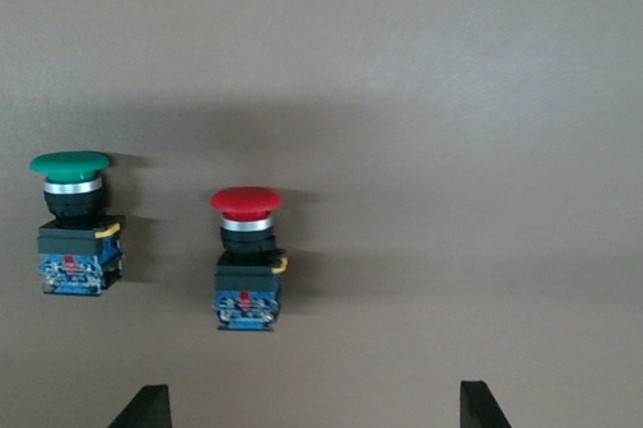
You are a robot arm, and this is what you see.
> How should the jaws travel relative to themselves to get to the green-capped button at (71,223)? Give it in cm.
14.3 cm left, 4.0 cm up, 11.8 cm forward
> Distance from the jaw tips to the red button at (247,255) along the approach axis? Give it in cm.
11.8 cm
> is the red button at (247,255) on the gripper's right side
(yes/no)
No
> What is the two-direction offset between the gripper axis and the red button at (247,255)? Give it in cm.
4.5 cm left, 2.2 cm up
